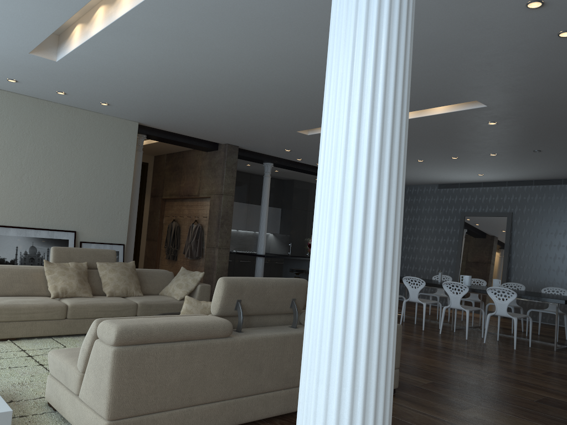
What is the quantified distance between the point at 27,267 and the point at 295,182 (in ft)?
28.4

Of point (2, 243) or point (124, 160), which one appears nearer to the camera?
point (2, 243)

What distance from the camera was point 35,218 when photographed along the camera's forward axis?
7041mm

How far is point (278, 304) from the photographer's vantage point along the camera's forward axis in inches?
139

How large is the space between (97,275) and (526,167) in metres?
7.74

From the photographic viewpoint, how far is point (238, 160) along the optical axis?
11.1m

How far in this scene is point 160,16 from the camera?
4.10m

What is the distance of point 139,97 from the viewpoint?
6.57 m

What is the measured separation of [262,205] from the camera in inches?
412

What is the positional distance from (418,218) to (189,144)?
6394mm

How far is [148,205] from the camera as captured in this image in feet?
37.2

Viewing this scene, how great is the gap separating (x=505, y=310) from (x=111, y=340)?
5985 mm

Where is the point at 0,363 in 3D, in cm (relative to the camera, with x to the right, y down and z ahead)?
(-233, 125, 406)

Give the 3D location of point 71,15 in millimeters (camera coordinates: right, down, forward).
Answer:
(-1813, -1690, 4203)

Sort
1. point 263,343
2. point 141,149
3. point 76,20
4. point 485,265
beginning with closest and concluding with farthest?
point 263,343
point 76,20
point 141,149
point 485,265

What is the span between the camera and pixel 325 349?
88cm

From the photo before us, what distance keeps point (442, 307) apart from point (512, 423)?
834 cm

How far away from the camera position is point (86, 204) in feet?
24.7

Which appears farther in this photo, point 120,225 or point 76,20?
point 120,225

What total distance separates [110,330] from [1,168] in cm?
525

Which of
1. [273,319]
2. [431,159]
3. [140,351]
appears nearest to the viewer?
[140,351]

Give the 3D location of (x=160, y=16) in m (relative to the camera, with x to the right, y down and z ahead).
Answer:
(-1.03, -1.63, 4.09)

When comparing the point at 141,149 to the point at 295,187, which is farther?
the point at 295,187
